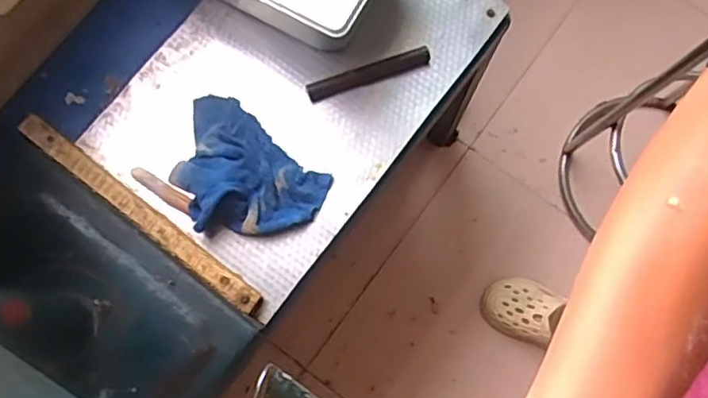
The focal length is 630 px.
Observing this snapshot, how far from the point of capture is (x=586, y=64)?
1414 millimetres

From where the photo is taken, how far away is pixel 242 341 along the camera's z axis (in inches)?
31.71

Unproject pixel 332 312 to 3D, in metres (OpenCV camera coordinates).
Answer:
(-0.045, 0.242, 1.348)

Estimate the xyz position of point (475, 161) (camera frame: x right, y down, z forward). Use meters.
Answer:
(0.270, -0.083, 1.405)

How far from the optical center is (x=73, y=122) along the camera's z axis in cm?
90.0

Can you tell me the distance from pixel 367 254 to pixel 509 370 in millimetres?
384

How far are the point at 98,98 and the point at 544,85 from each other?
3.118 feet

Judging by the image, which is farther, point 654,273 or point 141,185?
point 141,185

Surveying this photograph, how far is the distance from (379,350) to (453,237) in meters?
0.289

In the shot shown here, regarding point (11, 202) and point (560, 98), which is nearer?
point (11, 202)

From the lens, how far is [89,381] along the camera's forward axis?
758 millimetres

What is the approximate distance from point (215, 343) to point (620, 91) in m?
1.074

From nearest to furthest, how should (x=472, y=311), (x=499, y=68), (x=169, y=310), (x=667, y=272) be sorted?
(x=667, y=272)
(x=169, y=310)
(x=472, y=311)
(x=499, y=68)

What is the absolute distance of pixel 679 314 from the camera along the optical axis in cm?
26.2

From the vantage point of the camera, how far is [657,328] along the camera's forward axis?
10.37 inches

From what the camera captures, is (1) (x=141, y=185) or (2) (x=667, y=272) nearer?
(2) (x=667, y=272)

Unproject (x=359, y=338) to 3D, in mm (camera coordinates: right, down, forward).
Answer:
(11, 296, 1347)

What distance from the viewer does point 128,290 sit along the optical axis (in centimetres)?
80.4

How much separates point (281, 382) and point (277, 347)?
92.8cm

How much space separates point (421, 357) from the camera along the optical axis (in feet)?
4.405

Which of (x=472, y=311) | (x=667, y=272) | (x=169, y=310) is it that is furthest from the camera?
(x=472, y=311)

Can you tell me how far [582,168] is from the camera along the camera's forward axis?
4.562 ft

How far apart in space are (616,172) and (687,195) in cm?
99.5
